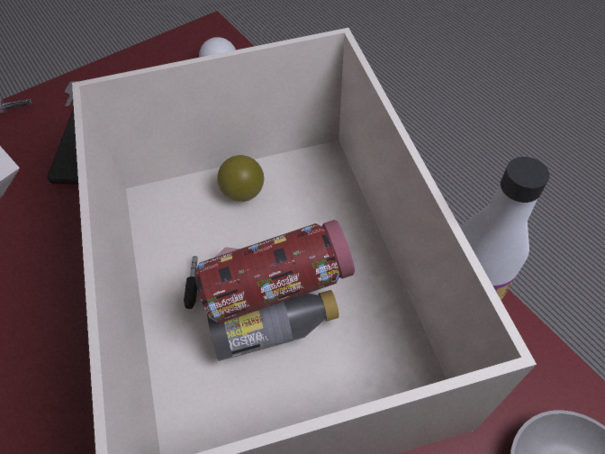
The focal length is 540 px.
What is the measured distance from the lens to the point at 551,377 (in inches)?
21.45

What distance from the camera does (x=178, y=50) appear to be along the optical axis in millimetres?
851

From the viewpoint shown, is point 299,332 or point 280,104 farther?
point 280,104

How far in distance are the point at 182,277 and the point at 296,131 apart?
236 mm

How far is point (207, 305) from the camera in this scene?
489 mm

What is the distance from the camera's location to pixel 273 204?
0.67m

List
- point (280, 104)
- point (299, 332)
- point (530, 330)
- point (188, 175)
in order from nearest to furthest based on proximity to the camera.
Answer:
1. point (299, 332)
2. point (530, 330)
3. point (280, 104)
4. point (188, 175)

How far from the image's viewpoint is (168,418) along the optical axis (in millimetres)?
524

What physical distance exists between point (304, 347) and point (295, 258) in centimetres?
12.2

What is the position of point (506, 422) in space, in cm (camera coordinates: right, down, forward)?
(19.4, 18.7, 52.1)

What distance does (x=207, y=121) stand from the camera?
639 mm

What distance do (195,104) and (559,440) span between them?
50.3 centimetres

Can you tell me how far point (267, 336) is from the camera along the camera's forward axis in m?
0.53

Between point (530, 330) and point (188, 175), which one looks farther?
point (188, 175)

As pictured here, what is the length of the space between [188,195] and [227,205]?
0.05 metres

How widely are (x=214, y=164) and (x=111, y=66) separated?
0.28m

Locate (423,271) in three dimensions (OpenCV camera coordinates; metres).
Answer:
(0.118, 0.044, 0.532)

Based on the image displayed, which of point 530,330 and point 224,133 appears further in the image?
point 224,133

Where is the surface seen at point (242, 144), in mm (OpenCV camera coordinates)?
(-76, -104, 686)

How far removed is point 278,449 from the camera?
370mm

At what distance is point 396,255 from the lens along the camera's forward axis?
0.60m

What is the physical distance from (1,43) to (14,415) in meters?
2.09

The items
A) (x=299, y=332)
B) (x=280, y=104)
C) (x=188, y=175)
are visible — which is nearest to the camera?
(x=299, y=332)
